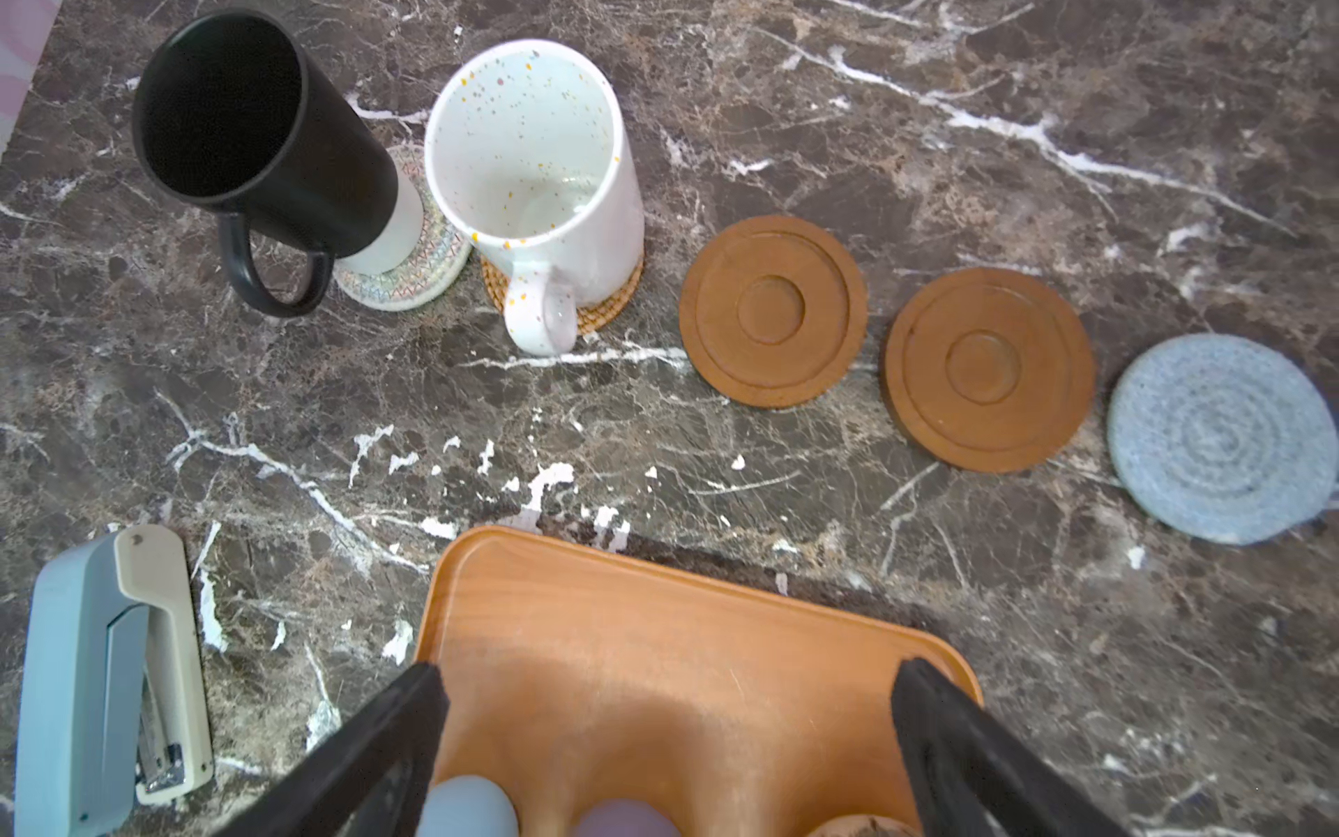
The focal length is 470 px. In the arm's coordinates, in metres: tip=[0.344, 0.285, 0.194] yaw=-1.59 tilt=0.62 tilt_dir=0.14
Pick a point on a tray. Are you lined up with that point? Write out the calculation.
Tray: pixel (690, 692)
Where the gripper would land, going straight down: (695, 558)
Offset right in the picture ~ -0.004 m
Offset up in the picture ~ -0.068 m
Picture right, in the arm's axes = (cos(yaw), sin(yaw)) = (cos(-1.59), sin(-1.59)) = (-0.019, -1.000)
Picture up, in the arm's axes = (-sin(yaw), cos(yaw)) = (1.000, -0.019)
Move = offset right * picture right + offset up * picture up = -0.004 * (-0.019, -1.000) + (-0.068) * (1.000, -0.019) = (-0.068, 0.005) m
New position = tip + move = (0.344, 0.285) + (-0.068, 0.005) = (0.276, 0.290) m
Length of the move = sqrt((-0.068)**2 + 0.005**2) = 0.068 m
Lined up (within 0.02 m)? 0.068 >= 0.02, so no
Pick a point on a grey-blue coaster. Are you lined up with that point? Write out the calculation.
Grey-blue coaster: pixel (1220, 423)
Where the gripper would land, going straight down: (695, 558)
Offset right in the picture ~ 0.282 m
Offset up in the picture ~ 0.069 m
Picture right, in the arm's axes = (cos(yaw), sin(yaw)) = (cos(-1.59), sin(-1.59)) = (-0.019, -1.000)
Picture up, in the arm's axes = (-sin(yaw), cos(yaw)) = (1.000, -0.019)
Move = offset right * picture right + offset up * picture up = 0.282 * (-0.019, -1.000) + 0.069 * (1.000, -0.019) = (0.064, -0.283) m
New position = tip + move = (0.344, 0.285) + (0.064, -0.283) = (0.408, 0.002) m
Length of the move = sqrt(0.064**2 + (-0.283)**2) = 0.290 m
Lined up (within 0.02 m)? 0.290 >= 0.02, so no
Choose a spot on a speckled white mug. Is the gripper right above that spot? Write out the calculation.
Speckled white mug: pixel (532, 176)
Where the gripper would land, going straight down: (695, 558)
Offset right in the picture ~ -0.095 m
Offset up in the picture ~ 0.213 m
Picture right, in the arm's axes = (cos(yaw), sin(yaw)) = (cos(-1.59), sin(-1.59)) = (-0.019, -1.000)
Picture up, in the arm's axes = (-sin(yaw), cos(yaw)) = (1.000, -0.019)
Move = offset right * picture right + offset up * picture up = -0.095 * (-0.019, -1.000) + 0.213 * (1.000, -0.019) = (0.215, 0.091) m
New position = tip + move = (0.344, 0.285) + (0.215, 0.091) = (0.559, 0.376) m
Length of the move = sqrt(0.215**2 + 0.091**2) = 0.233 m
Lined up (within 0.02 m)? 0.233 >= 0.02, so no
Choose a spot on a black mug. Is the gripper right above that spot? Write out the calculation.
Black mug: pixel (253, 144)
Where the gripper would land, going straight down: (695, 558)
Offset right in the picture ~ -0.241 m
Offset up in the picture ~ 0.217 m
Picture right, in the arm's axes = (cos(yaw), sin(yaw)) = (cos(-1.59), sin(-1.59)) = (-0.019, -1.000)
Picture up, in the arm's axes = (-sin(yaw), cos(yaw)) = (1.000, -0.019)
Move = offset right * picture right + offset up * picture up = -0.241 * (-0.019, -1.000) + 0.217 * (1.000, -0.019) = (0.222, 0.237) m
New position = tip + move = (0.344, 0.285) + (0.222, 0.237) = (0.566, 0.522) m
Length of the move = sqrt(0.222**2 + 0.237**2) = 0.325 m
Lined up (within 0.02 m)? 0.325 >= 0.02, so no
